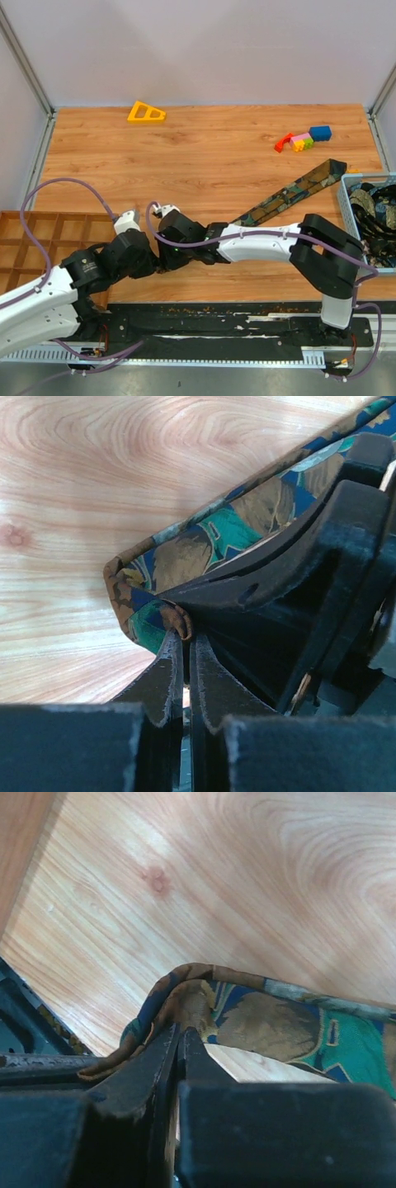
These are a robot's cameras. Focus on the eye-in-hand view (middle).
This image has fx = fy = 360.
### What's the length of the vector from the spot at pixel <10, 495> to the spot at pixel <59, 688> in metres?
About 0.106 metres.

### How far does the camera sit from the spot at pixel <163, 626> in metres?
About 0.149 metres.

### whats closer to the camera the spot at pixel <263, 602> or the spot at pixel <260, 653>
The spot at pixel <263, 602>.

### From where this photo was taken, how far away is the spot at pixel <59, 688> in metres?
About 0.199 metres.

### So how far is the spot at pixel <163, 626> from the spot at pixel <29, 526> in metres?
About 0.085 metres.

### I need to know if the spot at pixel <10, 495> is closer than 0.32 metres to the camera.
Yes.

